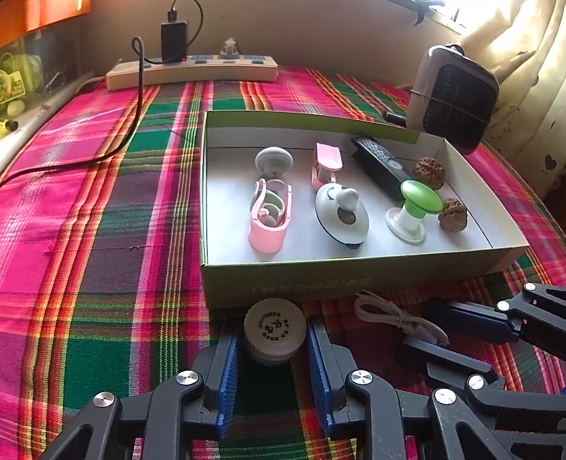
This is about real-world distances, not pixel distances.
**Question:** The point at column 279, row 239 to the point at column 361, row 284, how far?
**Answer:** approx. 4.9 centimetres

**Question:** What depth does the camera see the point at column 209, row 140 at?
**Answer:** approx. 21.3 centimetres

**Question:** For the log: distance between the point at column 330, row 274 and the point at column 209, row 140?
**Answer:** approx. 15.3 centimetres

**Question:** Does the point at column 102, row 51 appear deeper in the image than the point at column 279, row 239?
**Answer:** yes

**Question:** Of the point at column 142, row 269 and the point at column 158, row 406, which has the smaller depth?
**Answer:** the point at column 158, row 406

